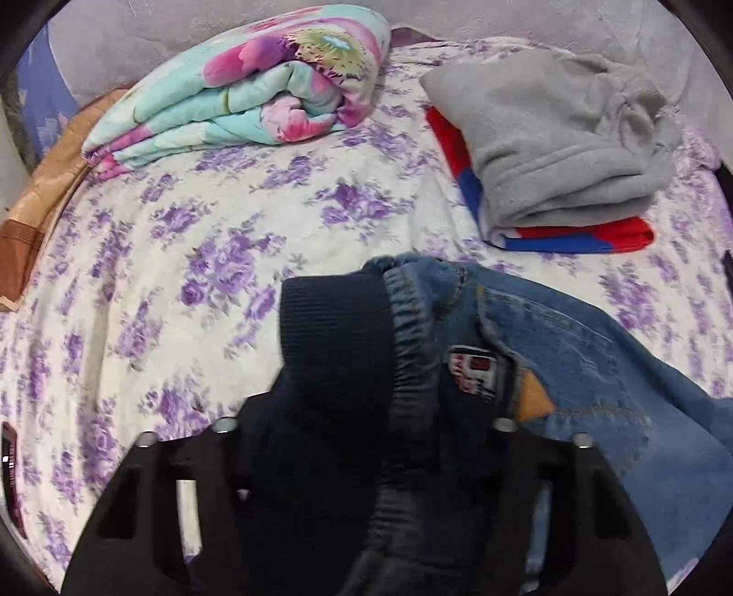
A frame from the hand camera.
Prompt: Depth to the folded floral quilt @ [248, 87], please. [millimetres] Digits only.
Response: 198

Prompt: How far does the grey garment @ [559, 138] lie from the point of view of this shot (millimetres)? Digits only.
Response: 120

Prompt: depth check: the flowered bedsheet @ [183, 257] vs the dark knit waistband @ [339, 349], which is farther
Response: flowered bedsheet

